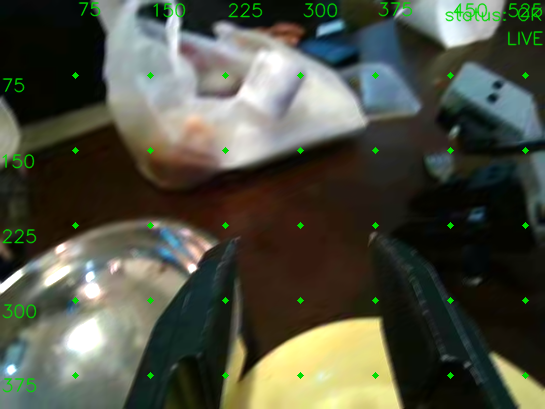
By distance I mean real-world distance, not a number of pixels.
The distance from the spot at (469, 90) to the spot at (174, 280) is 23.1 centimetres.
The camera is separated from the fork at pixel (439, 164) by 35.0 centimetres.
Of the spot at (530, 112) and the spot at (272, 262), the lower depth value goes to the spot at (530, 112).
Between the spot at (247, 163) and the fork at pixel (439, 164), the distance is 19.7 centimetres.
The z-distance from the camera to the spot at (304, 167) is 39.4 centimetres.
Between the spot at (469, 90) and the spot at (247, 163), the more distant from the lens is the spot at (247, 163).
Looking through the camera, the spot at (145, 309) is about 23.8 centimetres away.
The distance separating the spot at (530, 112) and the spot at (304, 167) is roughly 22.1 centimetres.
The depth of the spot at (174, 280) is 24.0 centimetres.
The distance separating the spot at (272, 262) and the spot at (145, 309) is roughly 11.0 centimetres.
